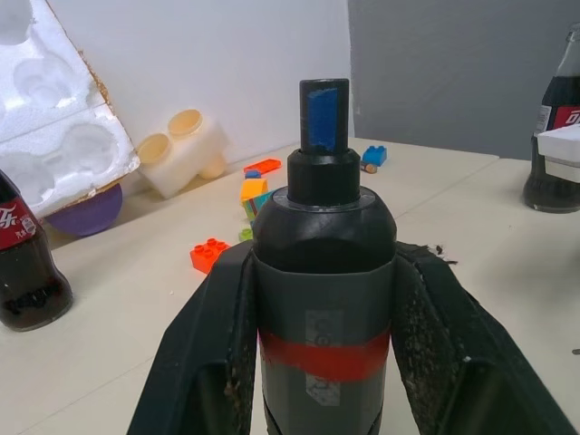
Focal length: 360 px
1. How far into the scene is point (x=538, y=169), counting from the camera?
36.3cm
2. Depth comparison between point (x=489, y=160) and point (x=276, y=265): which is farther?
point (x=489, y=160)
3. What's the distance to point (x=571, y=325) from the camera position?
22.8cm
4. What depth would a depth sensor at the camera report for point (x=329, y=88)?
7.3cm
